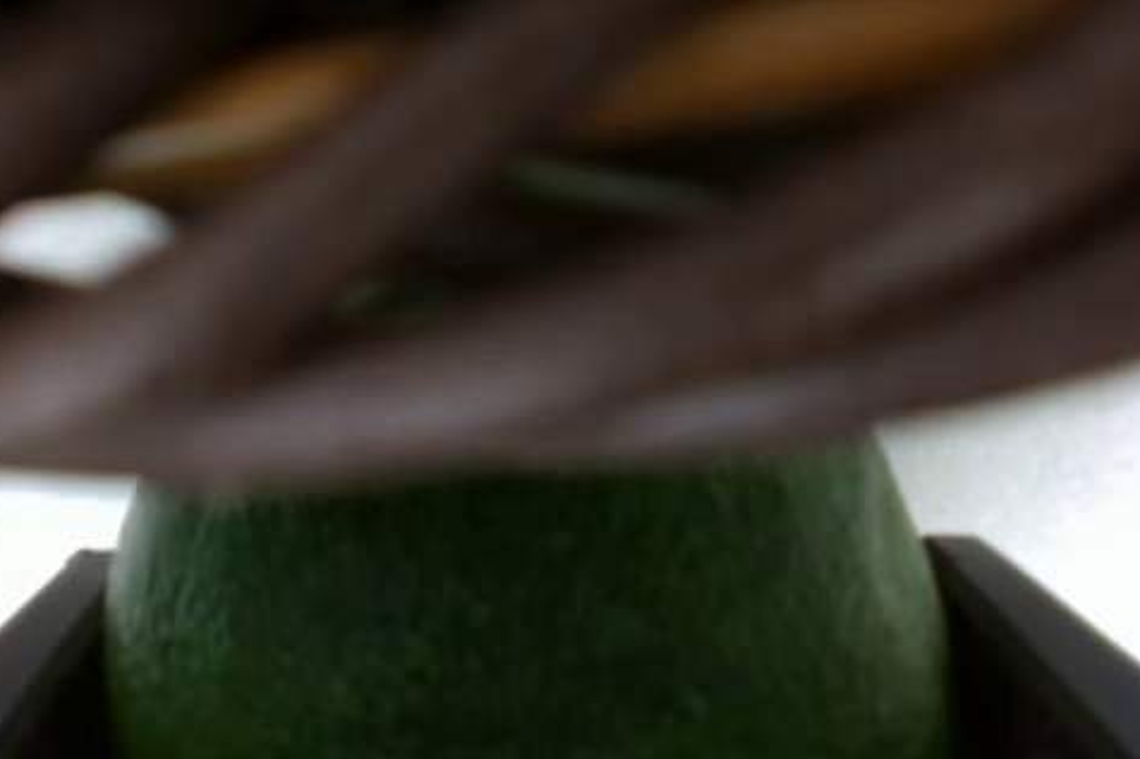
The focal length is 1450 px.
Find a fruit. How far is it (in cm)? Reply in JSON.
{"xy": [530, 621], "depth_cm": 8.5}
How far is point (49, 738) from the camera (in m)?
0.09
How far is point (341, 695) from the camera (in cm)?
8.4
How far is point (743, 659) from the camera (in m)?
0.09
